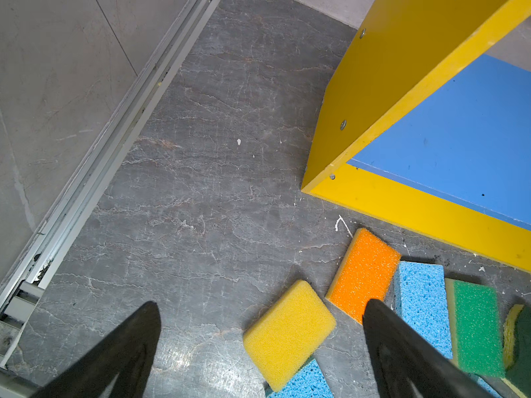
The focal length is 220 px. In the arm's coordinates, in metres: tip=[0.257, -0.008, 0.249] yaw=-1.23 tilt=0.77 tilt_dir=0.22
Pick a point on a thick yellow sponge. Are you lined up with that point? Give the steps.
Thick yellow sponge: at (284, 337)
Spot straight below the gripper: (241, 279)
Gap right in the picture ≈ 0.056 m
Gap up in the picture ≈ -0.066 m
Picture right, in the arm's axes = (cos(yaw), sin(yaw)) = (cos(-1.23), sin(-1.23)) = (0.334, -0.942)
Picture up, in the arm's axes = (-sin(yaw), cos(yaw)) = (0.942, 0.334)
Move = gap right × picture right + gap up × picture up = 0.056 × (0.334, -0.942) + (-0.066) × (0.942, 0.334) = (-0.043, -0.075) m
Target = tip + move = (0.257, -0.008) + (-0.043, -0.075) = (0.214, -0.083) m
Distance to move = √((-0.043)² + (-0.075)²) = 0.086 m
Lined up (within 0.02 m)? 0.086 ≥ 0.02, so no
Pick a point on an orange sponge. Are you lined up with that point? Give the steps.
Orange sponge: at (368, 266)
Spot straight below the gripper: (241, 279)
Gap right in the picture ≈ 0.187 m
Gap up in the picture ≈ 0.015 m
Picture right, in the arm's axes = (cos(yaw), sin(yaw)) = (cos(-1.23), sin(-1.23)) = (0.334, -0.942)
Picture up, in the arm's axes = (-sin(yaw), cos(yaw)) = (0.942, 0.334)
Move = gap right × picture right + gap up × picture up = 0.187 × (0.334, -0.942) + 0.015 × (0.942, 0.334) = (0.077, -0.171) m
Target = tip + move = (0.257, -0.008) + (0.077, -0.171) = (0.334, -0.179) m
Distance to move = √(0.077² + (-0.171)²) = 0.188 m
Lined up (within 0.02 m)? 0.188 ≥ 0.02, so no
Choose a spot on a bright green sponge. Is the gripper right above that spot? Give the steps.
Bright green sponge: at (472, 304)
Spot straight below the gripper: (241, 279)
Gap right in the picture ≈ 0.346 m
Gap up in the picture ≈ -0.038 m
Picture right, in the arm's axes = (cos(yaw), sin(yaw)) = (cos(-1.23), sin(-1.23)) = (0.334, -0.942)
Picture up, in the arm's axes = (-sin(yaw), cos(yaw)) = (0.942, 0.334)
Move = gap right × picture right + gap up × picture up = 0.346 × (0.334, -0.942) + (-0.038) × (0.942, 0.334) = (0.080, -0.339) m
Target = tip + move = (0.257, -0.008) + (0.080, -0.339) = (0.337, -0.347) m
Distance to move = √(0.080² + (-0.339)²) = 0.348 m
Lined up (within 0.02 m)? 0.348 ≥ 0.02, so no
